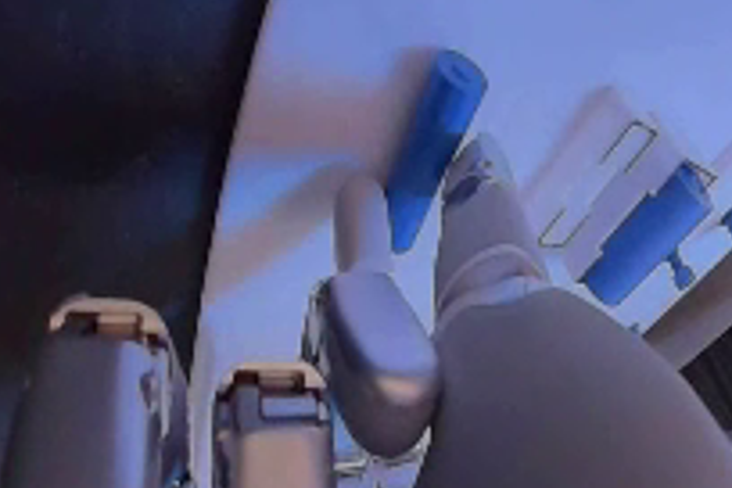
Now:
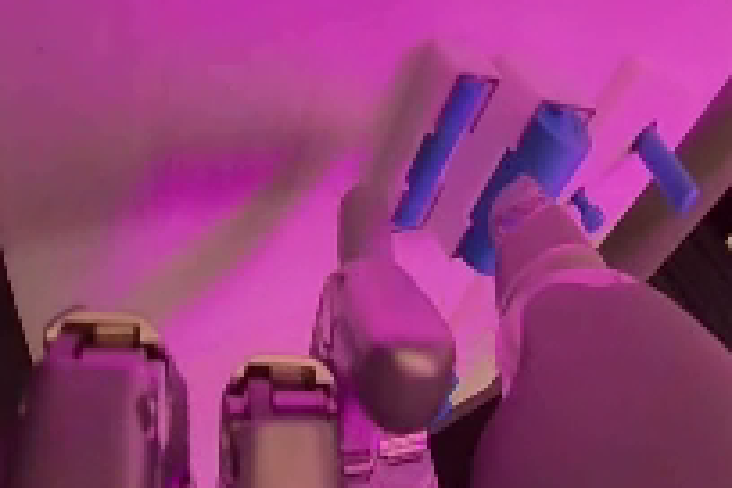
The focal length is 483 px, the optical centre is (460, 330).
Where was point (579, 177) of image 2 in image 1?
[689, 235]
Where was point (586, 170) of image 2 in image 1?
[696, 230]
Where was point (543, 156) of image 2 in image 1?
[674, 206]
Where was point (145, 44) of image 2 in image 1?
[417, 9]
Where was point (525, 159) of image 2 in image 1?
[658, 206]
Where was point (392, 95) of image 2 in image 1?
[570, 122]
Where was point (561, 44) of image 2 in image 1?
[694, 114]
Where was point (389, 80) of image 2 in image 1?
[572, 109]
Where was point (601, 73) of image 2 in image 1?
[715, 146]
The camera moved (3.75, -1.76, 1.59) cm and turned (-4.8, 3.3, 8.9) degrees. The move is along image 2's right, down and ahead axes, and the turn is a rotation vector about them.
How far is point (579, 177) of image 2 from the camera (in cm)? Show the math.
In image 1: (689, 235)
Lens distortion: too large to triangulate
Depth: about 24.7 cm
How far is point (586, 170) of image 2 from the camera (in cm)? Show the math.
In image 1: (696, 230)
Lens distortion: too large to triangulate
Depth: about 24.2 cm
